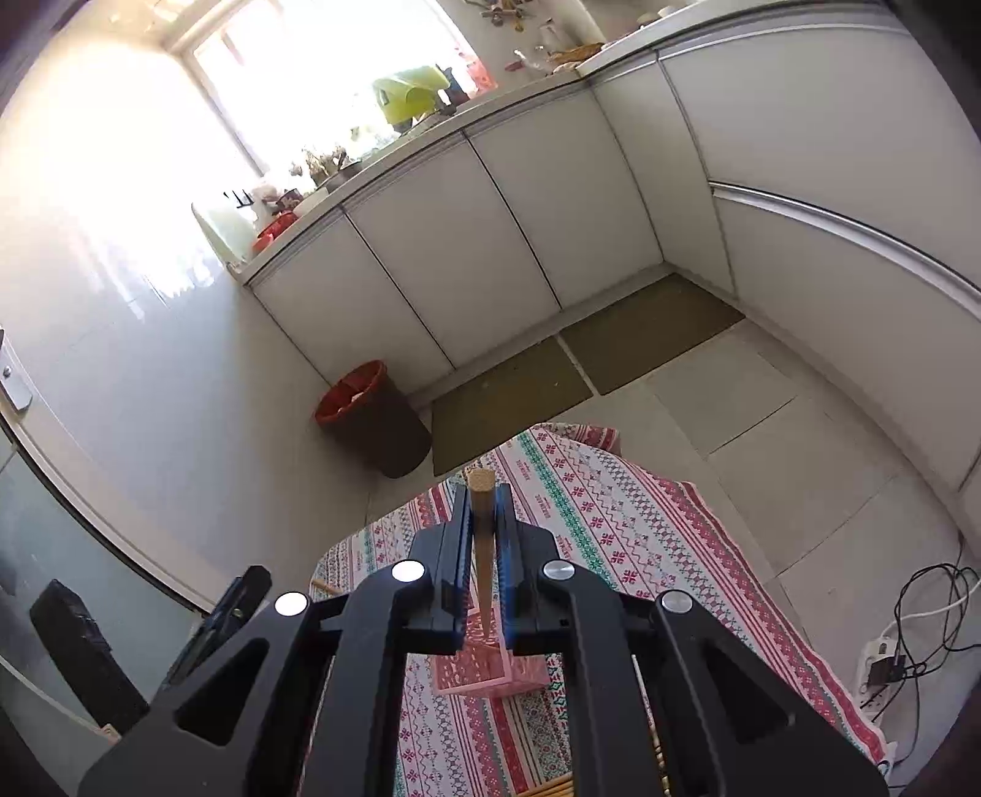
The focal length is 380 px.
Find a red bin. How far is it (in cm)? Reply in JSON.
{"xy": [366, 413], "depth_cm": 99.5}
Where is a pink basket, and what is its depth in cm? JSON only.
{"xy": [485, 668], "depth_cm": 32.5}
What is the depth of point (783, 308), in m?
0.61
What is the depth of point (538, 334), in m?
1.25
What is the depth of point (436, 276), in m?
1.08
